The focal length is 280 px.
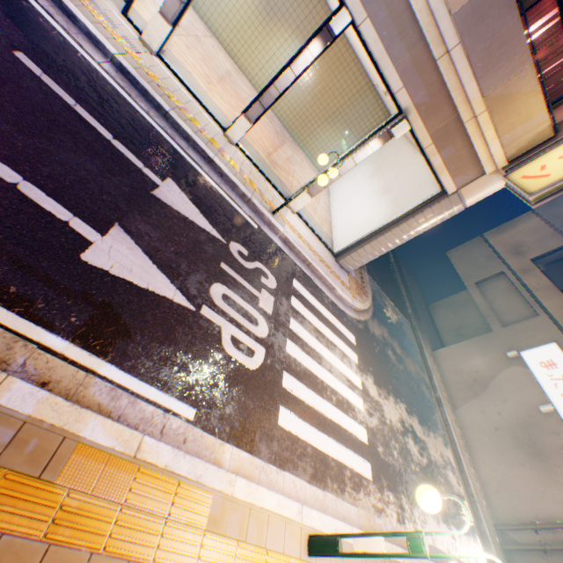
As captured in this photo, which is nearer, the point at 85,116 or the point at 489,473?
the point at 85,116

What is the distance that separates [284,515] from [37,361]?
3.68 m

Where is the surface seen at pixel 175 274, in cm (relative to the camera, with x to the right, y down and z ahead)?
(-179, -13, 476)

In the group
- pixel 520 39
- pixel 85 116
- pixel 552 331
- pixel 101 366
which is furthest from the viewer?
pixel 552 331

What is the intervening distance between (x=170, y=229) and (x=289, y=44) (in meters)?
12.5

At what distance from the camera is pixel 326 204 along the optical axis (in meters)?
14.2

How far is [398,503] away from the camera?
6684mm

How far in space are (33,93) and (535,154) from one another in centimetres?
1110

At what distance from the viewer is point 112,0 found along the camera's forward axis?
710 centimetres

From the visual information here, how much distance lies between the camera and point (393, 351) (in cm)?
1193

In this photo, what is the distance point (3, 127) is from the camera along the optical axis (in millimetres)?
3688

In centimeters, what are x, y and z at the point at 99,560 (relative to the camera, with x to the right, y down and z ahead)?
(-153, 236, 238)

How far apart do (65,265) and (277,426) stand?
4030 millimetres

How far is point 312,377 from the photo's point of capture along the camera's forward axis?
21.1ft

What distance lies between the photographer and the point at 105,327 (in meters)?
3.49

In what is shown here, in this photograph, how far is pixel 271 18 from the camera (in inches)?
480

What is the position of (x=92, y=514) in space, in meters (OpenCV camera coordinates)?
(-1.65, 2.04, 2.47)

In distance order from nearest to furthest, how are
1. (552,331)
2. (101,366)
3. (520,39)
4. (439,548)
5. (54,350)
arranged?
1. (54,350)
2. (101,366)
3. (520,39)
4. (439,548)
5. (552,331)

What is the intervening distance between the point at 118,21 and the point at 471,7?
812 centimetres

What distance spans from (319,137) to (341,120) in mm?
1340

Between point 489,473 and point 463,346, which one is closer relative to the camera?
point 489,473

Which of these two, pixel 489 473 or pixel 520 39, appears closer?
pixel 520 39

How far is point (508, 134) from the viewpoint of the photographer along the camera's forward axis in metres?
7.50
